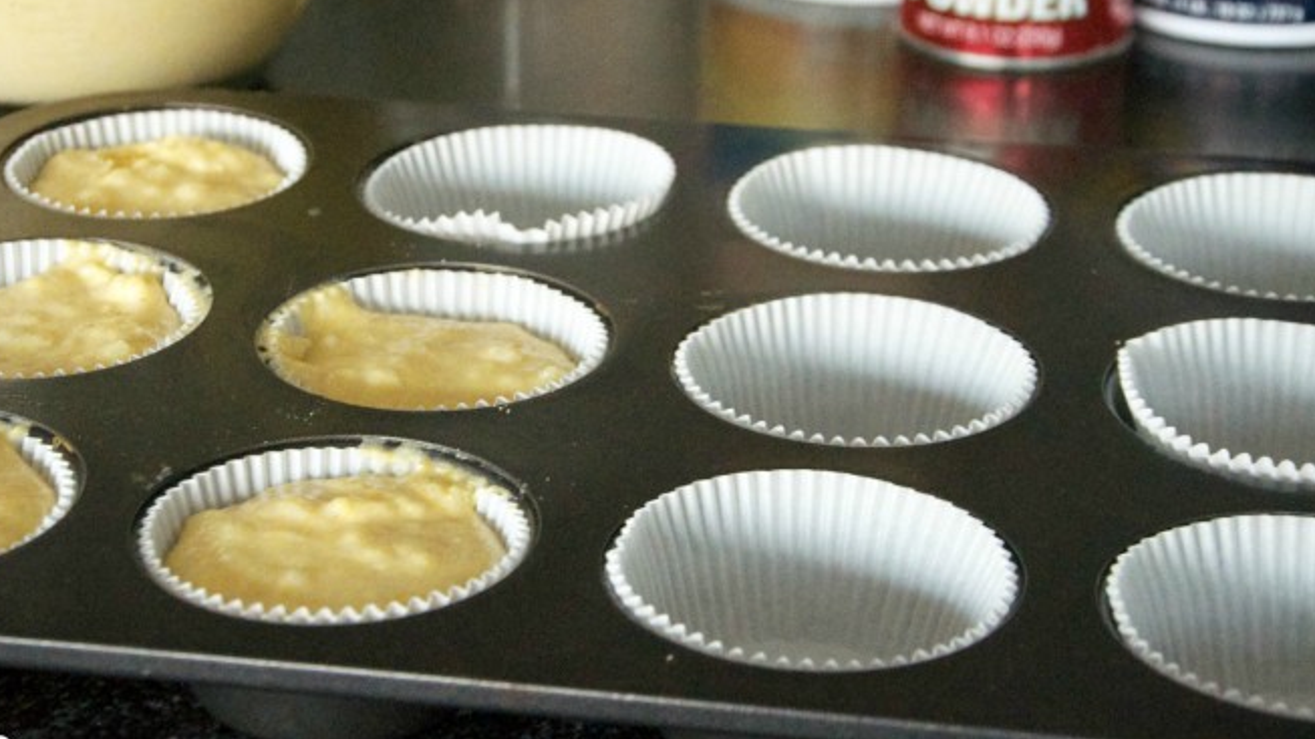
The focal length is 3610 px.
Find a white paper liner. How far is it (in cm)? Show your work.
Pixel: (812, 572)
Edges: (607, 560), (1015, 582)
Size in the image = sqrt((1015 - 607)^2 + (582 - 560)^2) = 409 px
True size ≈ 7.8 cm
Distance from the camera = focal length * true size / size in the image = 3610 * 7.8 / 409 = 68.8 cm
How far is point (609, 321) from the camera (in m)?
0.738
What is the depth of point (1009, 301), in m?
0.745
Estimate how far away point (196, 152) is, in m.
0.822
